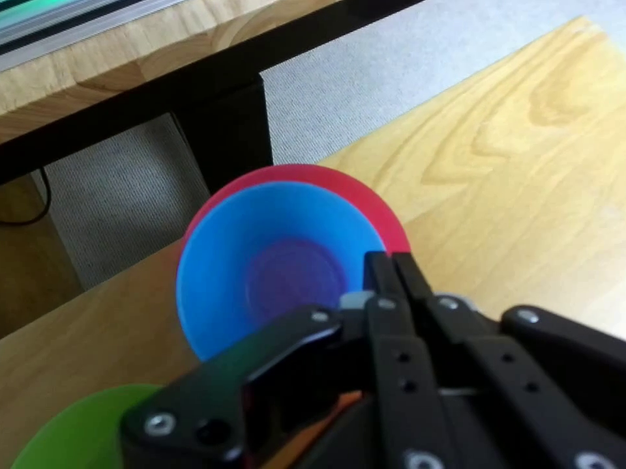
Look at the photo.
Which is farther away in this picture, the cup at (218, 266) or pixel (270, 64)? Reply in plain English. Looks like pixel (270, 64).
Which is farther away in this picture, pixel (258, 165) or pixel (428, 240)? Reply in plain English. Looks like pixel (258, 165).
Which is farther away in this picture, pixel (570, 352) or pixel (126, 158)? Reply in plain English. Looks like pixel (126, 158).
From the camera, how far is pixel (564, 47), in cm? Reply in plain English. It's roughly 34.4 centimetres from the lens.
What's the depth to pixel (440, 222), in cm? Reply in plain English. Looks like 29.9 centimetres.
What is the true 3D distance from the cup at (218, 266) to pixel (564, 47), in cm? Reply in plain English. It comes to 30.4 centimetres.
